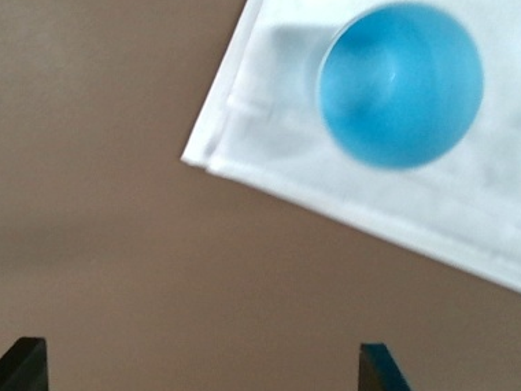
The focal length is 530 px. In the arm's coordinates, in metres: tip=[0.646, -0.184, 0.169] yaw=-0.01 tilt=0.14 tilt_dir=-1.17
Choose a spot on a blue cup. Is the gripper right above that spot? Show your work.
Blue cup: at (402, 72)
Spot straight below the gripper: (205, 207)
Gap right in the image ≈ 0.116 m
Gap up in the image ≈ 0.081 m
Image right, in the arm's axes = (cos(yaw), sin(yaw)) = (cos(-0.01), sin(-0.01)) = (1.000, -0.010)
Image up, in the arm's axes = (-sin(yaw), cos(yaw)) = (0.010, 1.000)
Move = gap right × image right + gap up × image up = 0.116 × (1.000, -0.010) + 0.081 × (0.010, 1.000) = (0.117, 0.080) m
New position = tip + move = (0.646, -0.184) + (0.117, 0.080) = (0.763, -0.104) m
Length of the move = √(0.117² + 0.080²) = 0.142 m
Lined up (within 0.02 m)? 0.142 ≥ 0.02, so no
